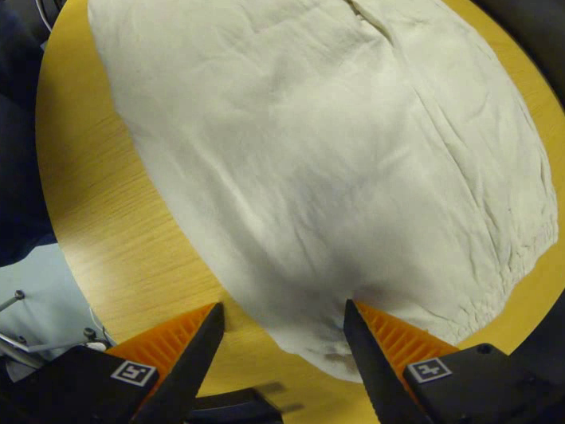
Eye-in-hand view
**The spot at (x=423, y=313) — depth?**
15.3 cm

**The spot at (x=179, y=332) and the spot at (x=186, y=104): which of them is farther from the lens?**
The spot at (x=186, y=104)

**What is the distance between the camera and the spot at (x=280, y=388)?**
16.9 cm

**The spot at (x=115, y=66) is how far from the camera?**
13.6 cm

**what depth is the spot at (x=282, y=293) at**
15.3 cm

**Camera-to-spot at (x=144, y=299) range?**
15.5 cm

